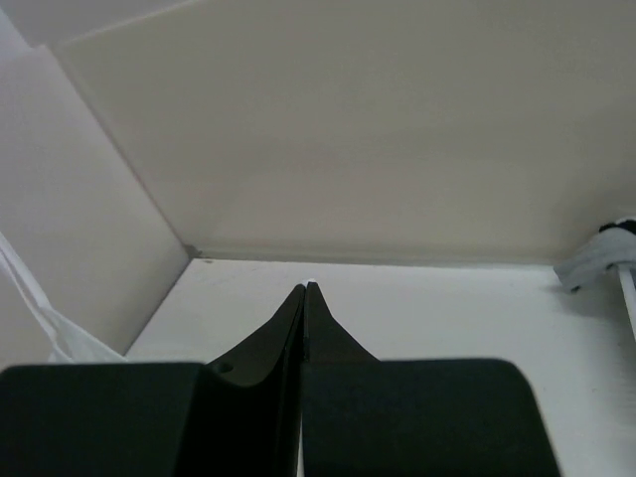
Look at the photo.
**Question:** From where this photo was taken, how far away is the spot at x=192, y=161? Reply in plain English.
**Answer:** 0.842 metres or so.

**Question:** From where this photo was taken, how far away is the spot at x=53, y=19? Reply in plain English.
**Answer:** 0.704 metres or so.

**Question:** From where this photo was taken, how far away is the spot at x=504, y=244? Reply in plain English.
**Answer:** 0.723 metres or so.

**Question:** From where this photo was taken, how far away is the spot at x=306, y=176? Reply in plain English.
**Answer:** 0.764 metres or so.

**Question:** From where this photo was taken, how far away is the spot at x=392, y=324? Reply in plain English.
**Answer:** 0.705 metres or so.

**Question:** From where this photo was taken, how far away is the spot at x=340, y=16? Reply in plain English.
**Answer:** 0.537 metres or so.

**Question:** how far away is the spot at x=324, y=207 from the camera in this shot
Reply in plain English.
**Answer:** Looks like 0.805 metres.

